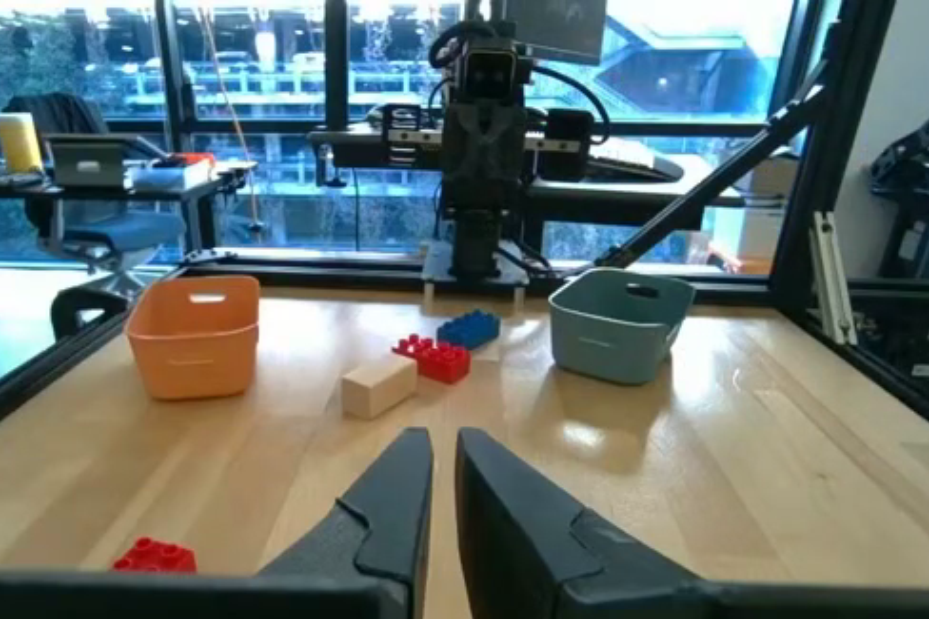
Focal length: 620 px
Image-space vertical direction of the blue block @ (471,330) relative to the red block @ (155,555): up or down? Up.
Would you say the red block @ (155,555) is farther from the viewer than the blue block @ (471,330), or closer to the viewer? Closer.
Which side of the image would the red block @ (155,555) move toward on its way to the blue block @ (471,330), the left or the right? Right.
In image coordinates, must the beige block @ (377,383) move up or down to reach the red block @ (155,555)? Down.
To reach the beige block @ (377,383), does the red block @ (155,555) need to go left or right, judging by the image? Right.
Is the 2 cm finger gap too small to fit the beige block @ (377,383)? Yes.
